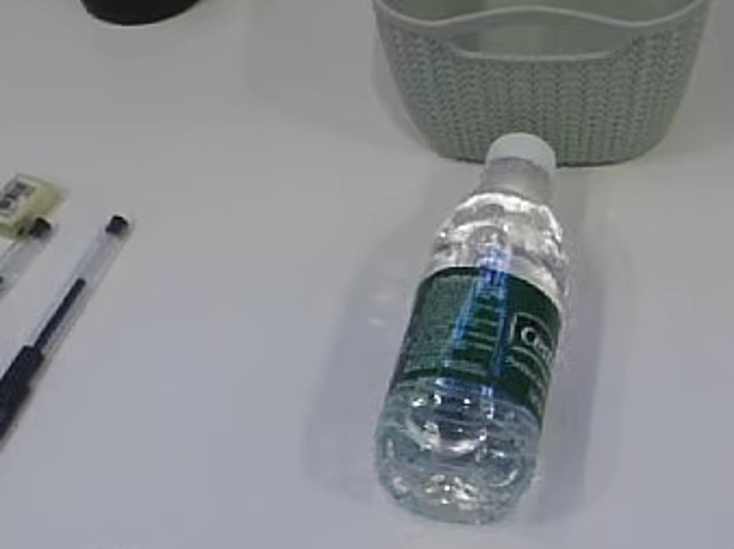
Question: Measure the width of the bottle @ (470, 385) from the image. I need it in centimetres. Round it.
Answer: About 6 centimetres.

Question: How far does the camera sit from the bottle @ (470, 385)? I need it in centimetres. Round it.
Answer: About 38 centimetres.

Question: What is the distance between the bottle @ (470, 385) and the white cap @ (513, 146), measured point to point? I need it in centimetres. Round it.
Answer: About 14 centimetres.

